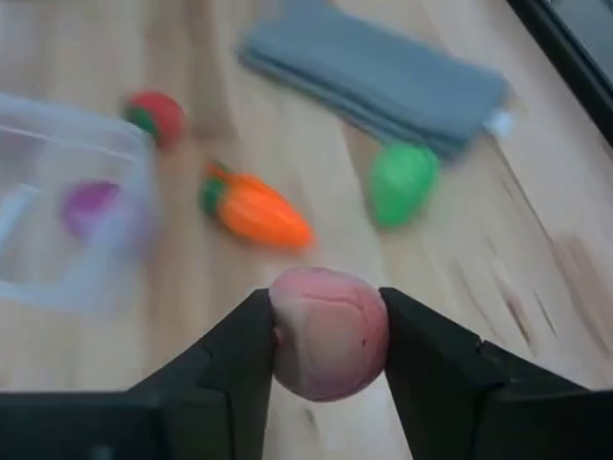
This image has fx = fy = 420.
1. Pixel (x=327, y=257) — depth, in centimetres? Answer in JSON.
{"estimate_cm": 31.0}
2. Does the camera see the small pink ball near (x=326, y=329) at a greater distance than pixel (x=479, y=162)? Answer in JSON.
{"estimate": false}
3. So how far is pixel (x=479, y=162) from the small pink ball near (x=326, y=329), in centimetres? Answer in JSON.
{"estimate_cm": 30.9}
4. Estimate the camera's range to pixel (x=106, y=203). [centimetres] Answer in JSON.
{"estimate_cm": 27.0}
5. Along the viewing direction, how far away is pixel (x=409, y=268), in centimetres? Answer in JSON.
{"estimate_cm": 30.8}
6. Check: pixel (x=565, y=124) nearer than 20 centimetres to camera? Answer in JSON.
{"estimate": false}
